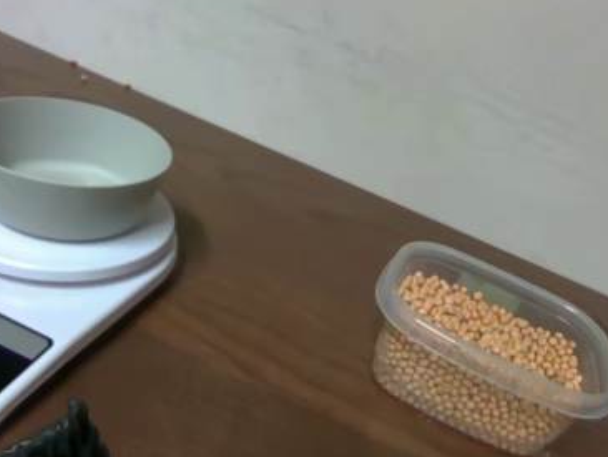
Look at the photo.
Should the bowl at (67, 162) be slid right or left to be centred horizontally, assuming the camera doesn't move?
right
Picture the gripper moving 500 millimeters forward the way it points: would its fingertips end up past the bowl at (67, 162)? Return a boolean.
true
